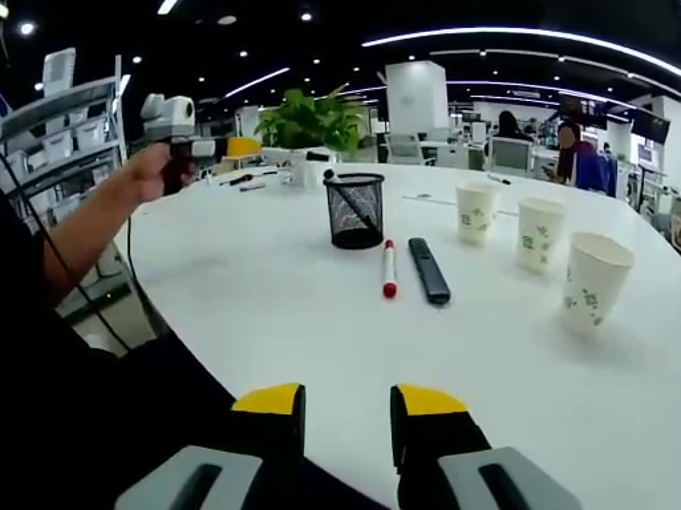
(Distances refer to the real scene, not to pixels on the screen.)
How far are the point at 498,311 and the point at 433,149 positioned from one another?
135.72 inches

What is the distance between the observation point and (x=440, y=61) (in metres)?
4.611

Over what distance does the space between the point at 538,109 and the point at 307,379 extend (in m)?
6.955

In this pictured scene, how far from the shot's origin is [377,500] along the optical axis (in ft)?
0.344

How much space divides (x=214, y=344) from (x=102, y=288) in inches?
102.17

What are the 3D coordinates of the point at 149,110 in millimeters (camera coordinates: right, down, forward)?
(-274, -209, 293)

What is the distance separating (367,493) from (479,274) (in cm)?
27.2

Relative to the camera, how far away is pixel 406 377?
0.187m

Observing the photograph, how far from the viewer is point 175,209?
873 mm

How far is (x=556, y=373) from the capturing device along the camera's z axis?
0.156m

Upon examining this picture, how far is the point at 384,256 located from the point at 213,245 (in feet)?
1.041

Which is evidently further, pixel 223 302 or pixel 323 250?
pixel 323 250

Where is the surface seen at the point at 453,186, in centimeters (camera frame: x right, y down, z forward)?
(33.8, -20.6, 77.6)

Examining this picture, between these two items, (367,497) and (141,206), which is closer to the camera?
(367,497)

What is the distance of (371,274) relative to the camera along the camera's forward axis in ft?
1.091

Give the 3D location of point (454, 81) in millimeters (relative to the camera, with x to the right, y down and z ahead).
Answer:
(2531, -3863, 4973)

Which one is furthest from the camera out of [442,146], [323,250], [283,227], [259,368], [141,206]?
[442,146]

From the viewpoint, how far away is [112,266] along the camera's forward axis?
198.2cm

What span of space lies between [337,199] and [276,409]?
0.323 metres

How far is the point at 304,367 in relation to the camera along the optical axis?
0.674 ft

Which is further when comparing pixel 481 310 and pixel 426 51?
pixel 426 51

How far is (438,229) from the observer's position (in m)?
0.457

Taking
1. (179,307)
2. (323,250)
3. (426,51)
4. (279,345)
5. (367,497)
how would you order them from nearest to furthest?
1. (367,497)
2. (279,345)
3. (179,307)
4. (323,250)
5. (426,51)
